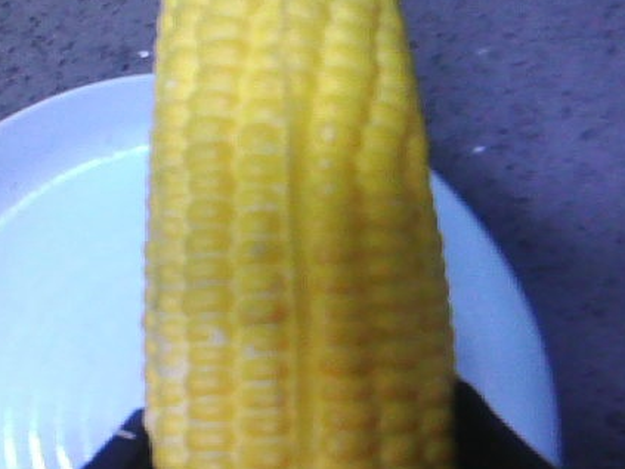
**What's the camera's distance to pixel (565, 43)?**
22.4 cm

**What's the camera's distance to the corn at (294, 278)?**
9.3 cm

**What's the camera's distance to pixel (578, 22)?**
22.6 cm

